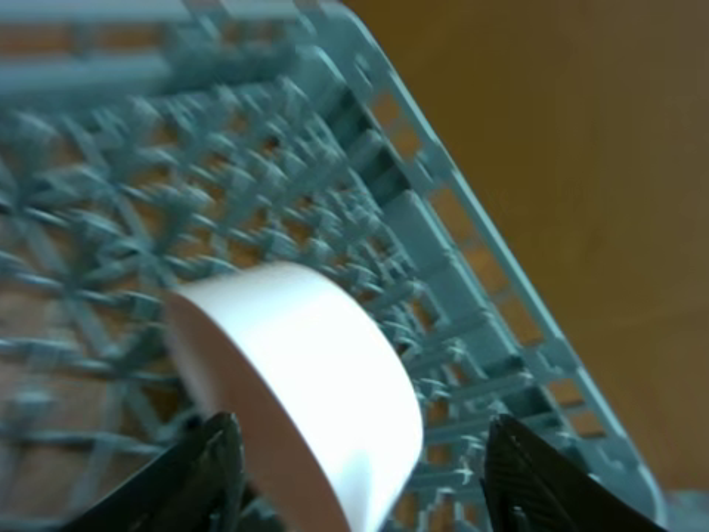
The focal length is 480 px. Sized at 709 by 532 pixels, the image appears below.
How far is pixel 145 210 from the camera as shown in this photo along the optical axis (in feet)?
0.999

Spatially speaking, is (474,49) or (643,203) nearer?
(643,203)

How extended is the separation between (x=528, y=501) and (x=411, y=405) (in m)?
0.097

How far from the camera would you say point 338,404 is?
146mm

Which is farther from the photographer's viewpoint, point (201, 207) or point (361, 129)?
point (361, 129)

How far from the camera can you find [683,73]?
1.306 ft

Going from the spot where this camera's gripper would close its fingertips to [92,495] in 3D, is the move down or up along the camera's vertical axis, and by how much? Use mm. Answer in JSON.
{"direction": "down", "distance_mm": 79}

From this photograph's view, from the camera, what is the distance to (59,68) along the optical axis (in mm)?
254

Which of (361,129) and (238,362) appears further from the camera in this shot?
(361,129)

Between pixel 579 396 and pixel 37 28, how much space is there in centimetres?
43.3

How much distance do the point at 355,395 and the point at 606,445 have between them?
1.100 ft

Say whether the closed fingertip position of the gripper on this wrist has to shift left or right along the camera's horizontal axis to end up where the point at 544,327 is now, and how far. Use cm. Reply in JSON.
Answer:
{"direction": "right", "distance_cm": 15.1}

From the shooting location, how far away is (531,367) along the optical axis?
1.323 ft

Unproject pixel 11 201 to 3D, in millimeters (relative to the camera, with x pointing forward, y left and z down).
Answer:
(256, 183, -34)

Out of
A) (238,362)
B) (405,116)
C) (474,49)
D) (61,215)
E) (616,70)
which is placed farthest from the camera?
(474,49)

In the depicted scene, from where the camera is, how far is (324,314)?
0.525ft

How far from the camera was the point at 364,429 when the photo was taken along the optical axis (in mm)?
151

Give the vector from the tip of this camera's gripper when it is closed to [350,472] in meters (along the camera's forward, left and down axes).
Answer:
(0.050, 0.002, 0.028)

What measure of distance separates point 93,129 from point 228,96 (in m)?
0.105

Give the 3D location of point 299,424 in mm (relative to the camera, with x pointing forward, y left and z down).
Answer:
(135, 16, 45)

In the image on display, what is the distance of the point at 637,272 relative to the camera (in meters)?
0.483

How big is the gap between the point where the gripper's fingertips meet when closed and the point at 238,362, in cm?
6.3

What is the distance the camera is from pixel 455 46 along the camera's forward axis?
1.667ft

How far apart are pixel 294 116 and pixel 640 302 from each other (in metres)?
0.395

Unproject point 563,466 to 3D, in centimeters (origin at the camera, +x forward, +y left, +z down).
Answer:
(7.0, -3.1, 3.0)

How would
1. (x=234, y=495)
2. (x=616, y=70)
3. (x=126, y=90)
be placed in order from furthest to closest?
(x=616, y=70), (x=126, y=90), (x=234, y=495)

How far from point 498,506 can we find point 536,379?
346mm
